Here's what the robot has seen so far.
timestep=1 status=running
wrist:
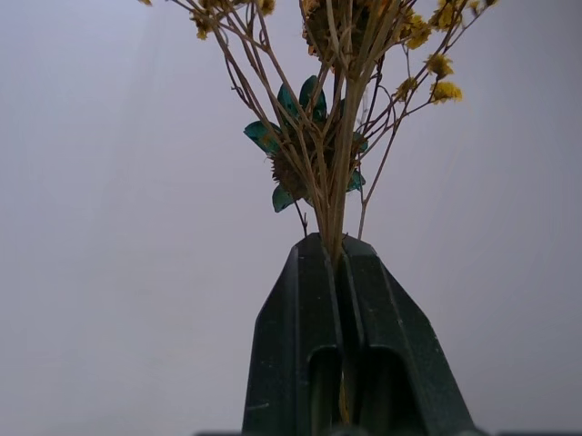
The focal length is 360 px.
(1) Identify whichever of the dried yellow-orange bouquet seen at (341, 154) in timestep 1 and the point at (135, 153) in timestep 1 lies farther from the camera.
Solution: point at (135, 153) in timestep 1
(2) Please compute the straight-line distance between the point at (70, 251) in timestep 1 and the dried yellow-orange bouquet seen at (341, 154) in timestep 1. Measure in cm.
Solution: 46.5
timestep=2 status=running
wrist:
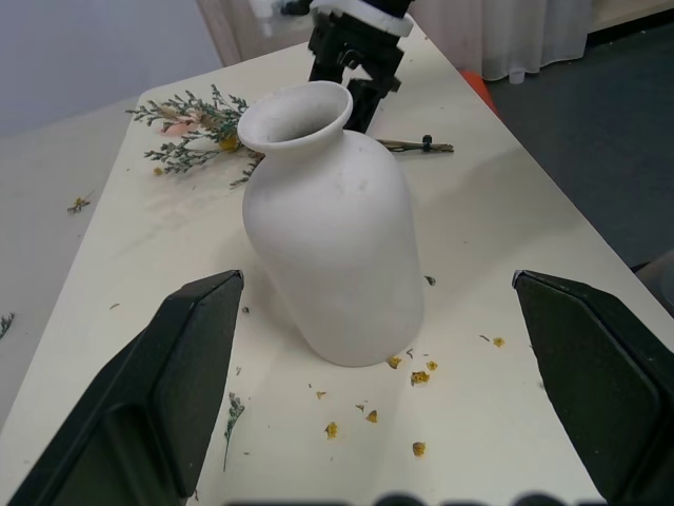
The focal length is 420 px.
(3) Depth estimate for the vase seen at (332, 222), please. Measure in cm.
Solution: 16.0
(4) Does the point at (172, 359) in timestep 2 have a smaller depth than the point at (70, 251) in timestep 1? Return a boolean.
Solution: true
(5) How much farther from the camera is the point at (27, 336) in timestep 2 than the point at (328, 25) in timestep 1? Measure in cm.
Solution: 21.5
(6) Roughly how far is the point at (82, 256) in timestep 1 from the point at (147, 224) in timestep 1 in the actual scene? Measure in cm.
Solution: 9.0
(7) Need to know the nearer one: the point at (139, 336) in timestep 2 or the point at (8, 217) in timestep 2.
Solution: point at (139, 336) in timestep 2
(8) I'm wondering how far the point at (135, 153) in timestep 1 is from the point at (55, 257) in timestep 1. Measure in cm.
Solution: 16.5
